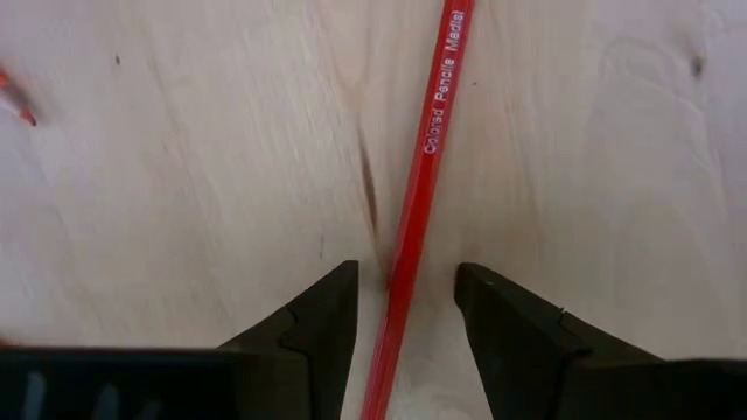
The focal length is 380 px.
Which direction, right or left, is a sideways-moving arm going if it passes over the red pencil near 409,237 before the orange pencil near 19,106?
left
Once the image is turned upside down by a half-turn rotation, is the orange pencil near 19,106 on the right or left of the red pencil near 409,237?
right
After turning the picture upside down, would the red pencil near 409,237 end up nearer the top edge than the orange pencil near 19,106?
yes
